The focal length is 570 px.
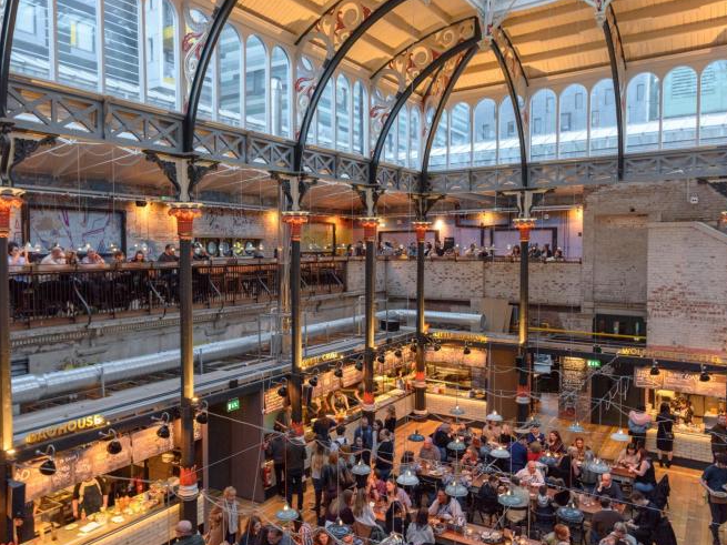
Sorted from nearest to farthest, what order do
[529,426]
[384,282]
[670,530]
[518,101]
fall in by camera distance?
[670,530] < [529,426] < [518,101] < [384,282]

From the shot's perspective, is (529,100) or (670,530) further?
(529,100)

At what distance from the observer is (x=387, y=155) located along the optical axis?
59.0ft

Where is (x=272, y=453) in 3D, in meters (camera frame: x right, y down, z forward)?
(-1.93, 3.81, 11.99)

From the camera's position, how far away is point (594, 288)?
1934 centimetres

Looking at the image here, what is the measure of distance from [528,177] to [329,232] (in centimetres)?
893

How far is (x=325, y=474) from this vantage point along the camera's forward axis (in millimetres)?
10605

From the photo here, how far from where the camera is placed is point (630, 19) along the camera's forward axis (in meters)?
15.0

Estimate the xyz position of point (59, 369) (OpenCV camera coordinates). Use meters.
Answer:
(-5.79, 1.84, 10.62)

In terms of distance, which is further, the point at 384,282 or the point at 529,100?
the point at 384,282

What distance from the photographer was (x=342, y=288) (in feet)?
68.5

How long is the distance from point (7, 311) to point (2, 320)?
0.15m

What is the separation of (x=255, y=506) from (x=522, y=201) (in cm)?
1166

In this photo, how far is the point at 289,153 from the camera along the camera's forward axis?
13377mm

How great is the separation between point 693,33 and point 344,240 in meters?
14.0

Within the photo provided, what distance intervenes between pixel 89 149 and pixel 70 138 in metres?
2.96

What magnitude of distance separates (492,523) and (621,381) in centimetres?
879

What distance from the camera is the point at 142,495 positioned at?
32.9 feet

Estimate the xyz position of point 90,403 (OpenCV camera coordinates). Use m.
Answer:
(-4.68, 2.24, 9.58)

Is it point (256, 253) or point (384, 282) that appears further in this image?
point (384, 282)

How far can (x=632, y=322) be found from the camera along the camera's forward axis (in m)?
18.8

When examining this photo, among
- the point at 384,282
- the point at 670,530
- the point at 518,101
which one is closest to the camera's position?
the point at 670,530

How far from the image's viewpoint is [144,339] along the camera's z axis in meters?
12.4
